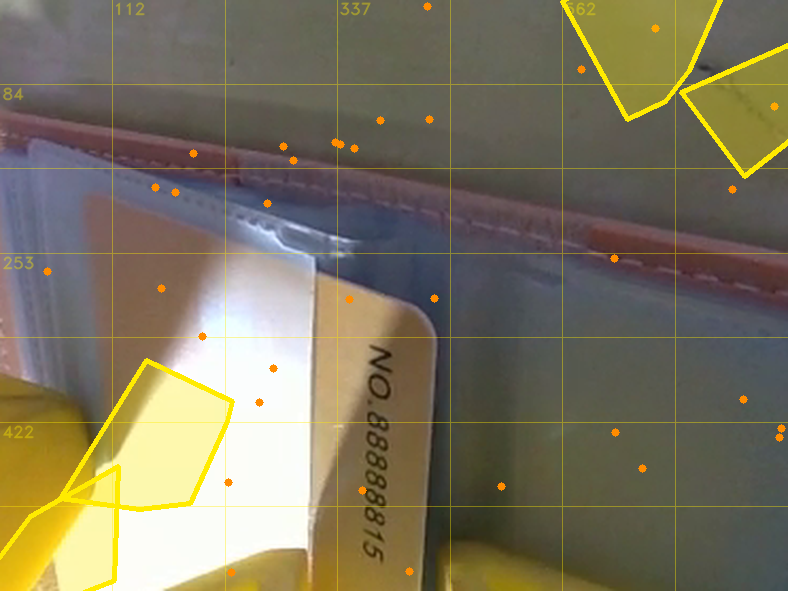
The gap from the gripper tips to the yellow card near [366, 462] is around 0.017 meters.
